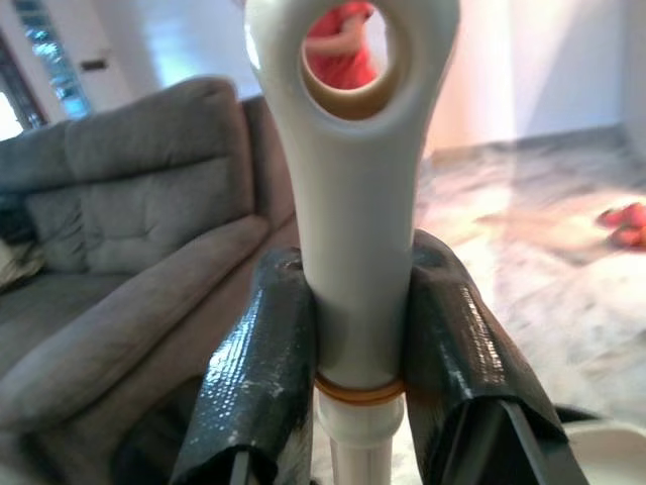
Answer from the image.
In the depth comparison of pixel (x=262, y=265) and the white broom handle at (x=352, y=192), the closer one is the white broom handle at (x=352, y=192).
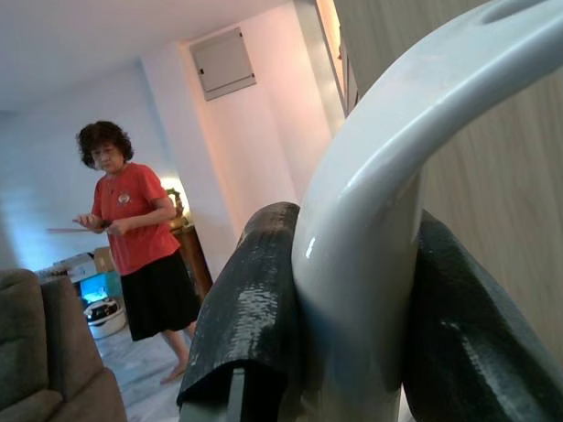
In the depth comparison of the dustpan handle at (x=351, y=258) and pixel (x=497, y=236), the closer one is the dustpan handle at (x=351, y=258).
